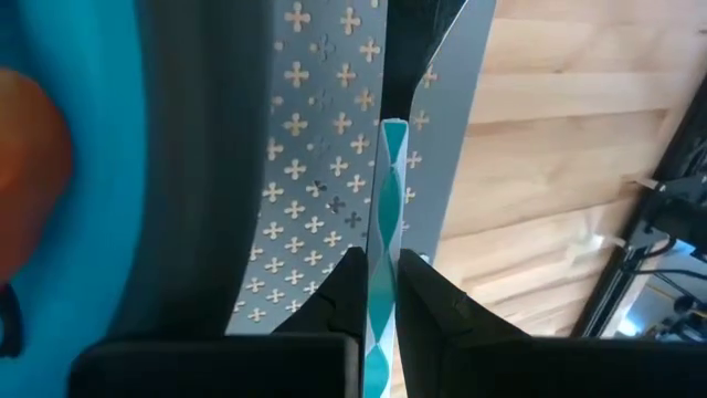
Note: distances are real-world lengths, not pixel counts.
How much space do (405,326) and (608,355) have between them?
0.052 metres

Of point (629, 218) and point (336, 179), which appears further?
point (629, 218)

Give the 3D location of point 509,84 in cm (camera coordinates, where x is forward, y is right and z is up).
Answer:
(34.4, 15.4, 11.3)

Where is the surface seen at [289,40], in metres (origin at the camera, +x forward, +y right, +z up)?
(0.104, -0.018, 0.047)

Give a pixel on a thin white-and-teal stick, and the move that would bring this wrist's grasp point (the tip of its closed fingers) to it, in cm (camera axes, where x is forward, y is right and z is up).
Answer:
(383, 254), offset (-1.3, -0.2, 0.4)

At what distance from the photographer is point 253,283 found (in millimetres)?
139

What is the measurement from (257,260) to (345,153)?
52 mm

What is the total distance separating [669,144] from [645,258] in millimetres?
209

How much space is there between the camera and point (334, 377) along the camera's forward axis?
37 millimetres

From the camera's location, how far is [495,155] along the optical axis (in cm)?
38.3

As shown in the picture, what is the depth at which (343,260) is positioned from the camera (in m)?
0.094

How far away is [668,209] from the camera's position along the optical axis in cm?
53.8

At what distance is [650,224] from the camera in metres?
0.559

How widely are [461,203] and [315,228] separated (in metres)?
0.293

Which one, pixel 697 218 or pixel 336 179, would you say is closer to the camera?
pixel 336 179

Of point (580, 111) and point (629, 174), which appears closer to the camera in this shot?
point (580, 111)

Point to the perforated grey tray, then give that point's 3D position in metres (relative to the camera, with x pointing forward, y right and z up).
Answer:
(310,166), at (0.126, -0.014, 0.012)

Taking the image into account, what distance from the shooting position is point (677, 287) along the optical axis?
42.09 inches

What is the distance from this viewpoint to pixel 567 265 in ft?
1.850
